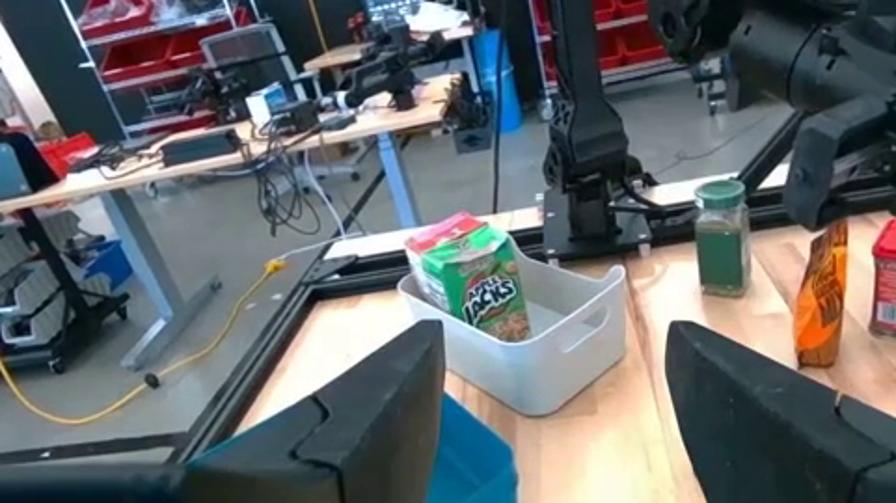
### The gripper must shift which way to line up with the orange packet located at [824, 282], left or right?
Right.

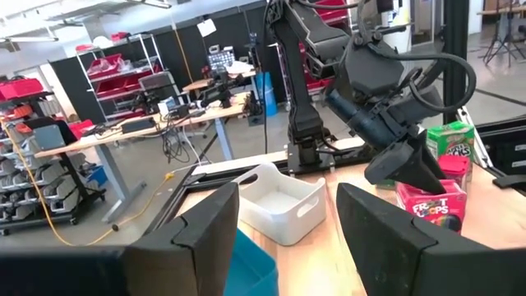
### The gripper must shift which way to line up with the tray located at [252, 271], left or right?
Left.

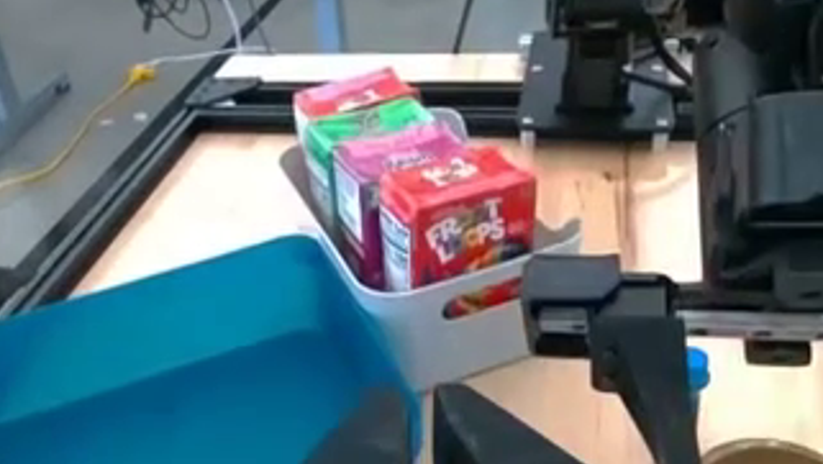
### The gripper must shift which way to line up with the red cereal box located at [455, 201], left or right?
Right.

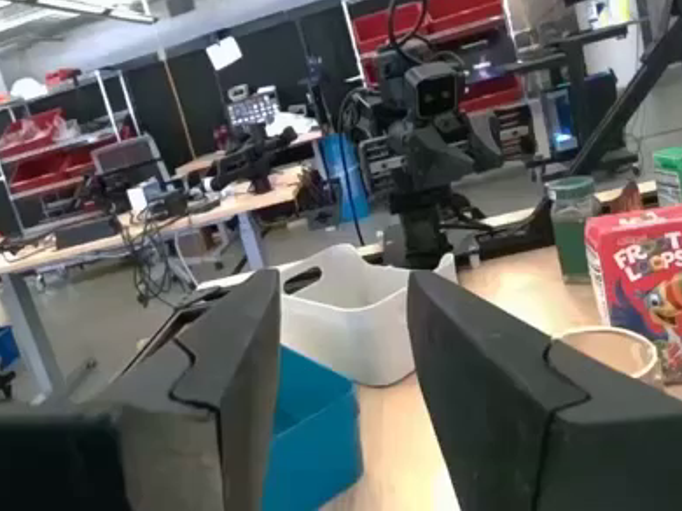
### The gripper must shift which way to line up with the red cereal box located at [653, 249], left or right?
Right.

